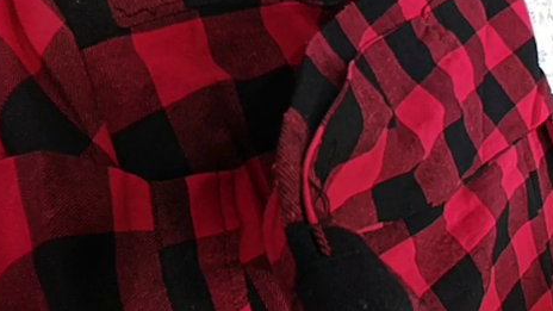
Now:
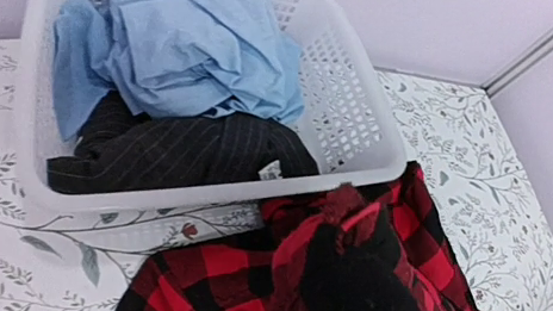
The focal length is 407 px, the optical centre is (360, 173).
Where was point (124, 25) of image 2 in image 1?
out of view
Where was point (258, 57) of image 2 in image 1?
out of view
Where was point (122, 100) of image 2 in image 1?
out of view
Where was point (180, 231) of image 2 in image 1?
out of view
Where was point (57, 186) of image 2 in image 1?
out of view
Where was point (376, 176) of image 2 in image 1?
out of view
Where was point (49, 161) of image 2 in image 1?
out of view
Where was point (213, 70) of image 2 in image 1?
out of view
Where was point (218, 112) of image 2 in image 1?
out of view
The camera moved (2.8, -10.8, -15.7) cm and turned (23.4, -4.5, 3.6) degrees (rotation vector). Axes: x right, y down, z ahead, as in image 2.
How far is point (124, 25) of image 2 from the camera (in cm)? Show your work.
In image 1: out of view, so can't triangulate
Depth by eye ≈ 28.7 cm
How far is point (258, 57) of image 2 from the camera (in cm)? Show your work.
In image 1: out of view, so can't triangulate
Depth by eye ≈ 35.8 cm
